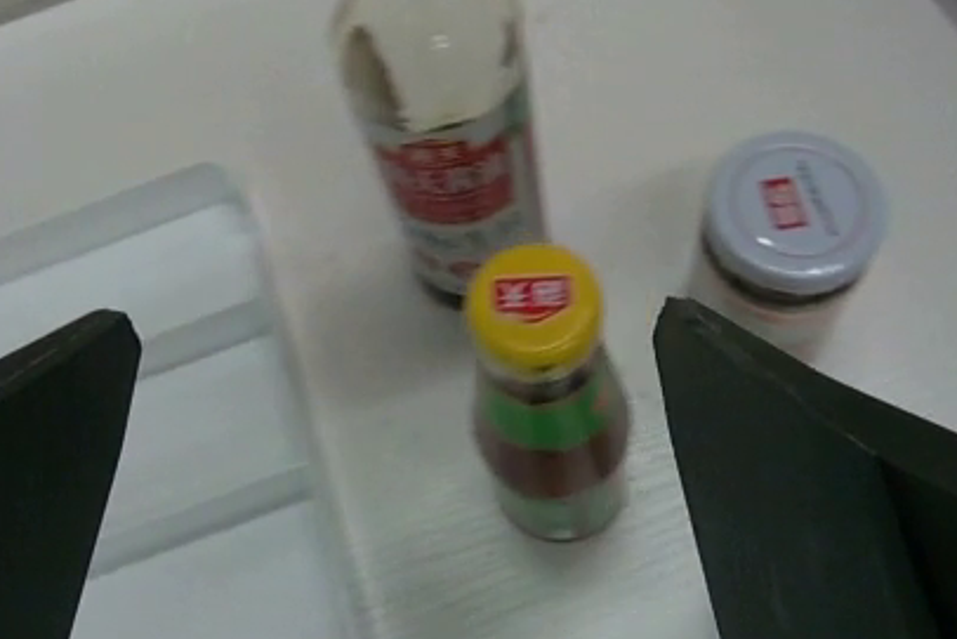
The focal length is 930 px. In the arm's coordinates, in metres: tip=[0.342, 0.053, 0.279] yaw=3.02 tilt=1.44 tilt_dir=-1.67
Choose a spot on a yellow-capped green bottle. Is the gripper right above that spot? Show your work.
Yellow-capped green bottle: pixel (543, 402)
Going straight down, the gripper lands at: (538, 598)
Offset right in the image ≈ 0.017 m
Offset up in the image ≈ 0.021 m
Image right, in the arm's axes = (cos(yaw), sin(yaw)) = (cos(3.02), sin(3.02)) = (-0.993, 0.121)
Image up, in the arm's axes = (-sin(yaw), cos(yaw)) = (-0.121, -0.993)
Move = offset right * image right + offset up * image up = 0.017 * (-0.993, 0.121) + 0.021 * (-0.121, -0.993) = (-0.019, -0.019) m
Goal = tip + move = (0.342, 0.053) + (-0.019, -0.019) = (0.323, 0.034) m
Length of the move = sqrt((-0.019)^2 + (-0.019)^2) = 0.027 m
Lined up (within 0.02 m)? 0.027 >= 0.02, so no
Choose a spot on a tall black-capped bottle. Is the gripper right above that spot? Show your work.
Tall black-capped bottle: pixel (432, 93)
Going straight down, the gripper lands at: (538, 598)
Offset right in the image ≈ -0.009 m
Offset up in the image ≈ 0.124 m
Image right, in the arm's axes = (cos(yaw), sin(yaw)) = (cos(3.02), sin(3.02)) = (-0.993, 0.121)
Image up, in the arm's axes = (-sin(yaw), cos(yaw)) = (-0.121, -0.993)
Move = offset right * image right + offset up * image up = -0.009 * (-0.993, 0.121) + 0.124 * (-0.121, -0.993) = (-0.006, -0.124) m
Goal = tip + move = (0.342, 0.053) + (-0.006, -0.124) = (0.336, -0.071) m
Length of the move = sqrt((-0.006)^2 + (-0.124)^2) = 0.124 m
Lined up (within 0.02 m)? 0.124 >= 0.02, so no
